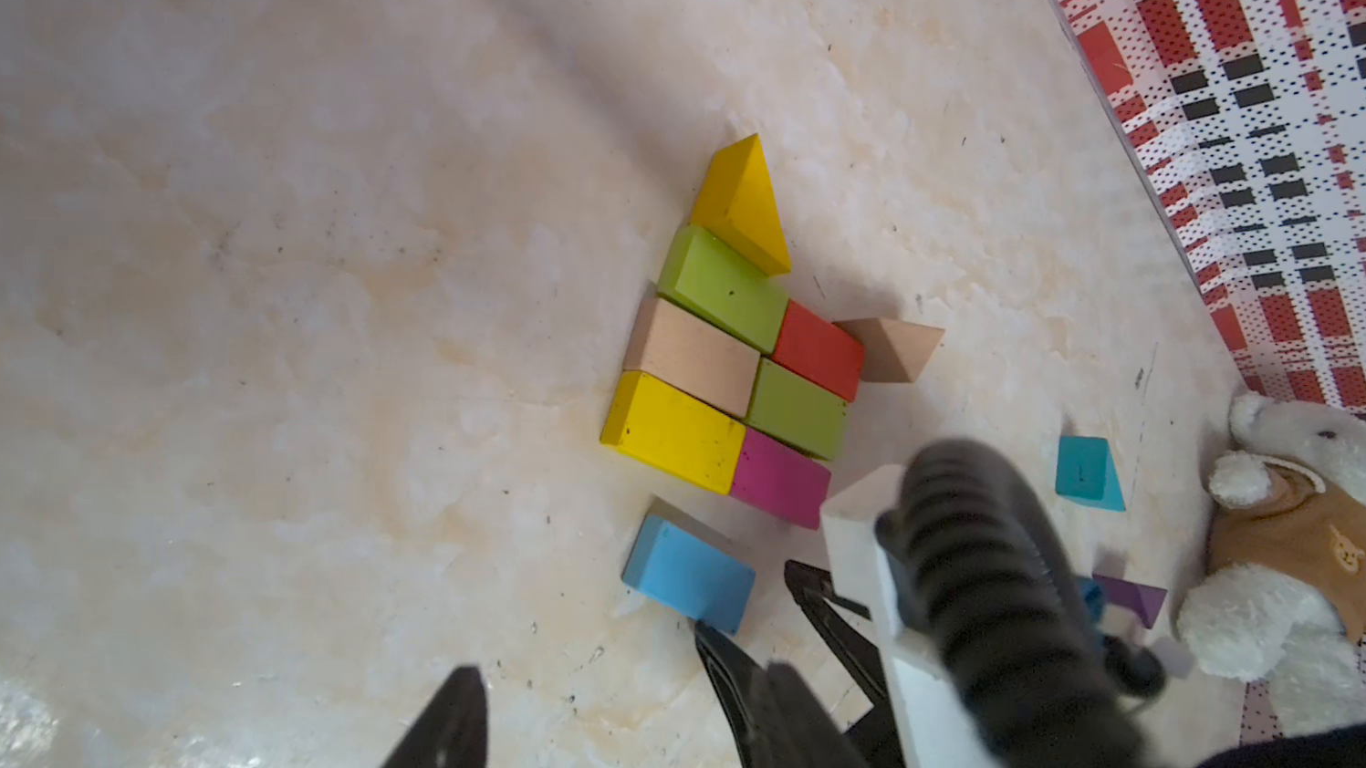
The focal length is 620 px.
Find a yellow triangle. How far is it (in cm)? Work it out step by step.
Location: (733, 209)
Endpoints: (693, 223), (775, 202)
Size in the image = √((775 − 693)² + (223 − 202)²) = 85 px
Physical size ≈ 3.5 cm
Depth = focal length × physical size ÷ size in the image = 620 × 3.5 ÷ 85 = 25.5 cm
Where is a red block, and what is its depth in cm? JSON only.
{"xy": [818, 349], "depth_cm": 29.5}
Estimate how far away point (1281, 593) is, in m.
0.529
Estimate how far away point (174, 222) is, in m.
0.178
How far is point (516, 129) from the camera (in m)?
0.233
